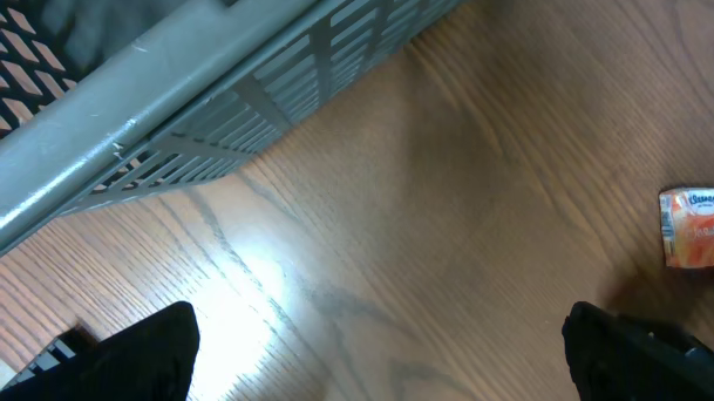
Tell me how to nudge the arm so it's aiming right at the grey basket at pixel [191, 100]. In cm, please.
6.0 cm to the left; 4.4 cm up.
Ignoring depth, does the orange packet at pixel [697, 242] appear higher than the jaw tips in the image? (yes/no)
Yes.
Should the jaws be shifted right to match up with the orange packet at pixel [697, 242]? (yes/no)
Yes.
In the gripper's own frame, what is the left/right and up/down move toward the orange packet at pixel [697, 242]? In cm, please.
30.0 cm to the right; 12.7 cm down.
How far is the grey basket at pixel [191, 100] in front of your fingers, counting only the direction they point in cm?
Approximately 5.4 cm.
